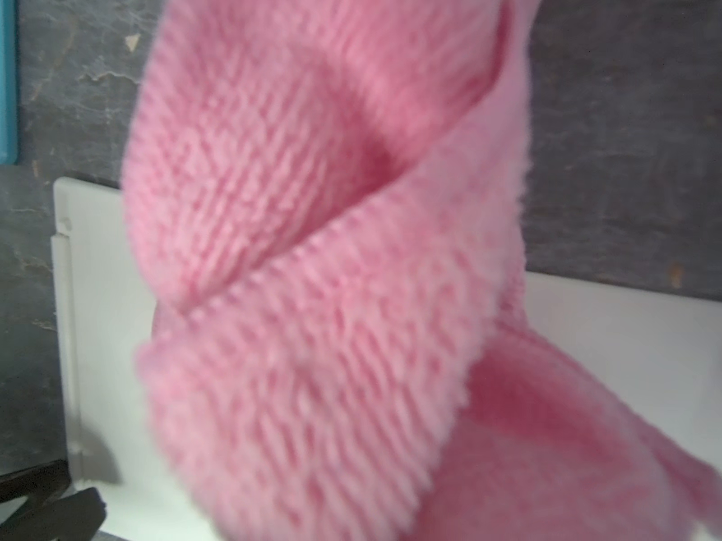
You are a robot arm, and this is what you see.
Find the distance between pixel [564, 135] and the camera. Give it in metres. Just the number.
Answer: 0.090
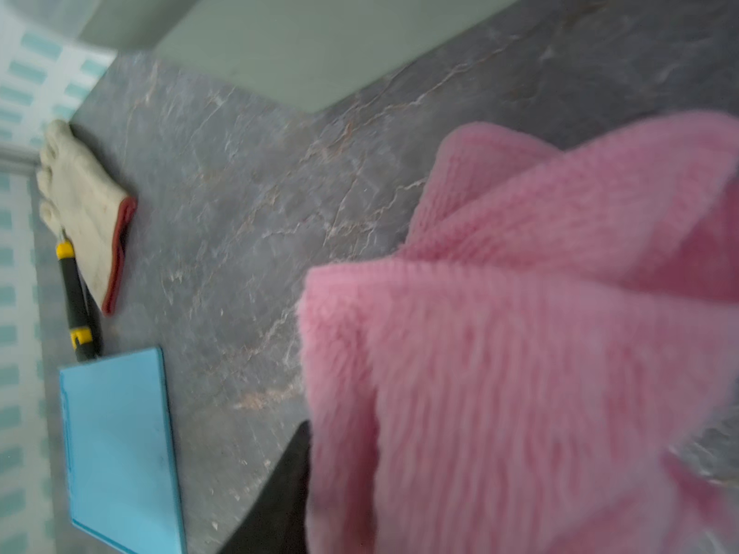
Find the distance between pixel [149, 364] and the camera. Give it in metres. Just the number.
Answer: 0.294
